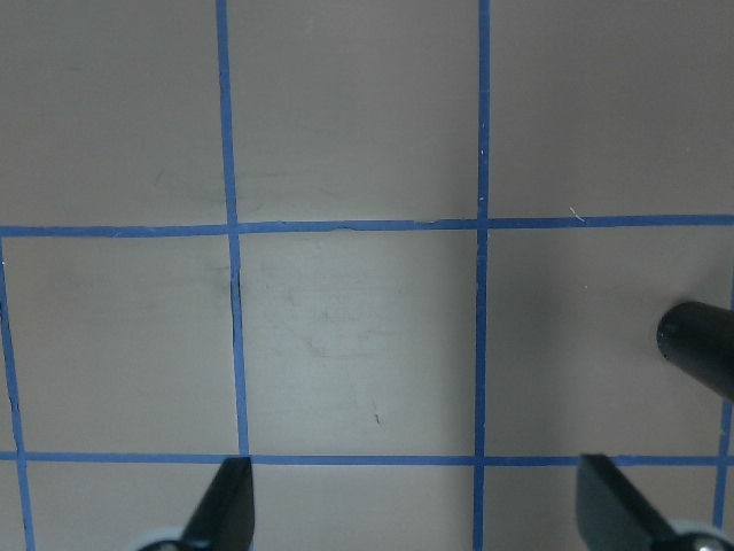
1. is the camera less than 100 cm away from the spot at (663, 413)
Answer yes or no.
Yes.
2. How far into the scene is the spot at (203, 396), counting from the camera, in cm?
54.1 cm.
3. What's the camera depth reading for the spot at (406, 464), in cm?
54.1 cm.
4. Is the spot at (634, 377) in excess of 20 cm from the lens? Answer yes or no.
Yes.
